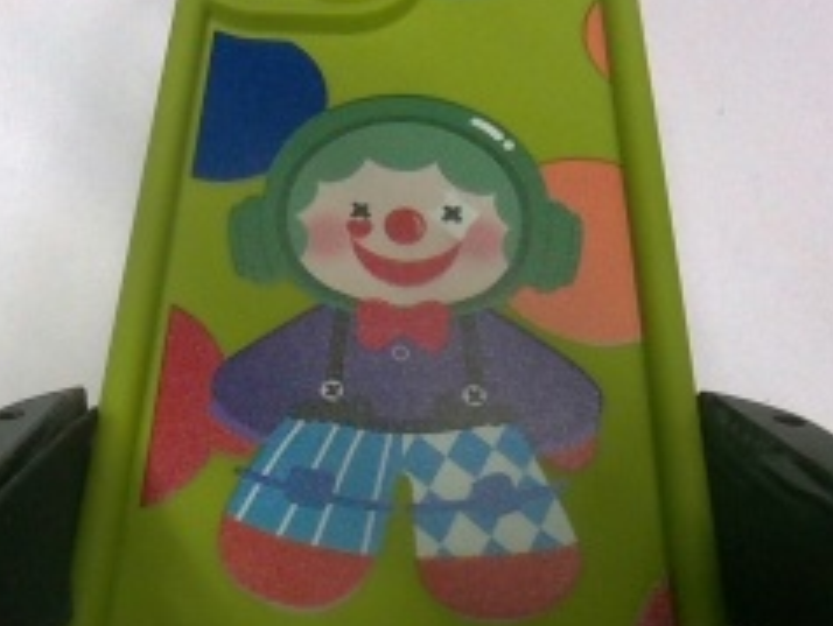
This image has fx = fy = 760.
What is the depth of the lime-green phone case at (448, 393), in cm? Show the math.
Actual size ≈ 6.6 cm
Edge pixels: (103, 393), (691, 393)
Size in pixels = 691 − 103 = 588 px
Distance = focal length × actual size / size in pixels = 760 × 6.6 / 588 = 8.5 cm
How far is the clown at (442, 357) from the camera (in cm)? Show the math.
Actual size ≈ 3.8 cm
Edge pixels: (246, 346), (574, 365)
Size in pixels = √((574 − 246)² + (365 − 346)²) = 329 px
Distance = focal length × actual size / size in pixels = 760 × 3.8 / 329 = 8.8 cm
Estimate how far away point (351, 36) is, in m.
0.108
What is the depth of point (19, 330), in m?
0.150
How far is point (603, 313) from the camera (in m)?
0.088
